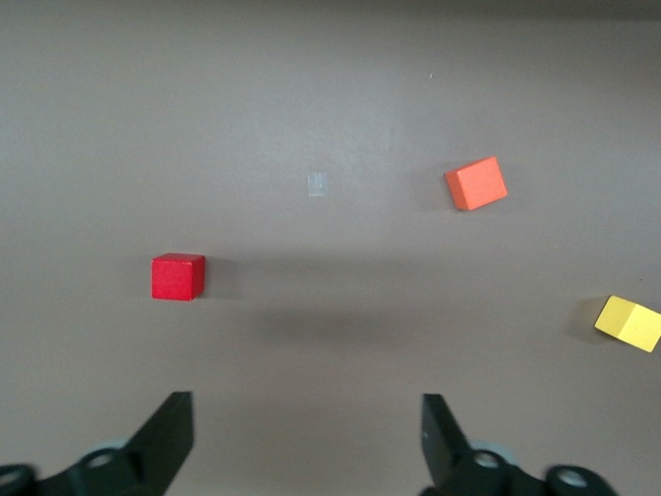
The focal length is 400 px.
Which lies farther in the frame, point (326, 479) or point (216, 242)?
point (326, 479)

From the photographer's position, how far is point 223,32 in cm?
47.2

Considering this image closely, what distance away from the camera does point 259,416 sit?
0.56 meters

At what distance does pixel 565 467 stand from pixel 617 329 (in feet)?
1.69

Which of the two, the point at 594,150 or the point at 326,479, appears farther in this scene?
the point at 326,479

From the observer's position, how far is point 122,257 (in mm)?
517

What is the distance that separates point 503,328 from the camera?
0.54m

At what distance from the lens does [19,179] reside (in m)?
0.50

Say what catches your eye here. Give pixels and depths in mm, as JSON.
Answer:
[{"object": "orange cube", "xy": [475, 183], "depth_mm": 471}]

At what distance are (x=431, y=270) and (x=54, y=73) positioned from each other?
523 millimetres

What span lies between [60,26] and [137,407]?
0.49m

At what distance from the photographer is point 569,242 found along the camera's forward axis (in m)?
0.52

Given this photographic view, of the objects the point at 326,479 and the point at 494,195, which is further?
the point at 326,479

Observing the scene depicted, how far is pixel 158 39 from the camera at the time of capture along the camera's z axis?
0.47 metres

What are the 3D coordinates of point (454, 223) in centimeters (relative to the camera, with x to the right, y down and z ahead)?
(15.6, -3.7, 51.6)

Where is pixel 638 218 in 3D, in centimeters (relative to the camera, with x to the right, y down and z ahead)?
(39.8, -4.4, 51.8)

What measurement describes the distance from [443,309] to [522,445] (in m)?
0.24

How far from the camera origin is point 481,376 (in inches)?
21.75
